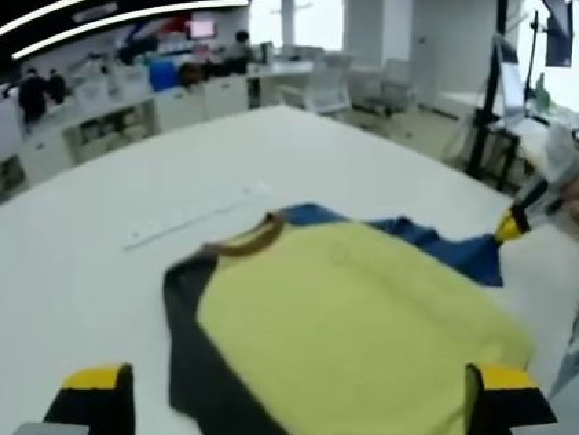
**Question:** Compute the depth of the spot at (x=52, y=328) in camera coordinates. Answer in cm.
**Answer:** About 29.0 centimeters

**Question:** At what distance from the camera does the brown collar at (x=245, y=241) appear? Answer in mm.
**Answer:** About 427 millimeters

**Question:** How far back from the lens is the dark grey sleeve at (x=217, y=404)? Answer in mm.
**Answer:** About 221 millimeters

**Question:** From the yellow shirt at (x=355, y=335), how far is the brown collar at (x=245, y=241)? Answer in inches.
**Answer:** About 8.3 inches

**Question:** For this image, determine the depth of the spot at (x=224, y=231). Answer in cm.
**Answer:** About 46.3 centimeters

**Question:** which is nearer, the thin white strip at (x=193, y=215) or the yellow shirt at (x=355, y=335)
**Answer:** The yellow shirt

